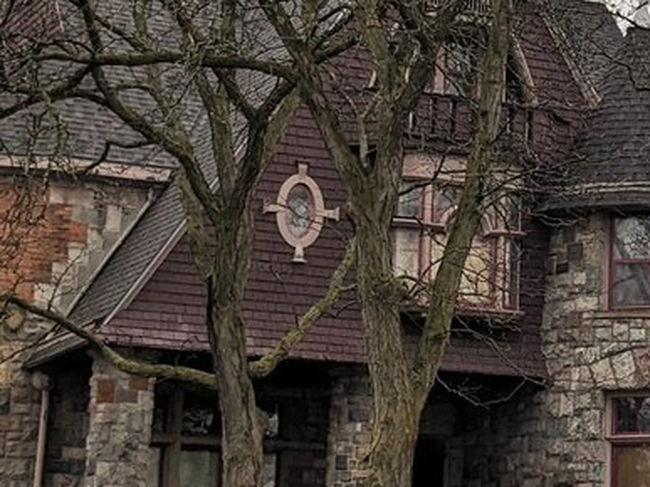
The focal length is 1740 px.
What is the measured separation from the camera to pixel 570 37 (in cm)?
1716

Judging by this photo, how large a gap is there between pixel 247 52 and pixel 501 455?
9.62m

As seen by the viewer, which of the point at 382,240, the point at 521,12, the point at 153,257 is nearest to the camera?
the point at 382,240

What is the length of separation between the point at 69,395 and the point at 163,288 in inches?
117

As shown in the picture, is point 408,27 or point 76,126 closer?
point 408,27

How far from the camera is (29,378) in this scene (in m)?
24.9

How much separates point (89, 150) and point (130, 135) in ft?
3.14

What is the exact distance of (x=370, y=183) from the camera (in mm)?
12843

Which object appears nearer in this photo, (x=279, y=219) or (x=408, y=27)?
(x=408, y=27)

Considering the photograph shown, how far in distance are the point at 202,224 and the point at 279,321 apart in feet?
7.98

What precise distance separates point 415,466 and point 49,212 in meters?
6.58

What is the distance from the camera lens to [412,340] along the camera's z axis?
2424cm

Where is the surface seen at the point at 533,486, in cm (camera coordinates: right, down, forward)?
(287, 335, 2381)

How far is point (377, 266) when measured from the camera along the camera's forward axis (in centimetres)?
1251

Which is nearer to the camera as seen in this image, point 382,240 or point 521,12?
point 382,240

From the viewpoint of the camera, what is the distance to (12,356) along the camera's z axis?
24.3m

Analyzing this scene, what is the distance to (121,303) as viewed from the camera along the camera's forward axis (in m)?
22.4

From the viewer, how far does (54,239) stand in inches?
996

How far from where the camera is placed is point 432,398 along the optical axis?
25870 mm

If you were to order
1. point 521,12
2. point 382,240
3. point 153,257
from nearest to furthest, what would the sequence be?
point 382,240, point 521,12, point 153,257

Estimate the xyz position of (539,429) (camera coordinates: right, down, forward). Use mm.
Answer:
(2969, 2564, 23864)

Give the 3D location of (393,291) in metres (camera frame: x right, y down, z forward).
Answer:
(0.49, 0.34, 12.43)

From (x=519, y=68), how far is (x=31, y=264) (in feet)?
24.8
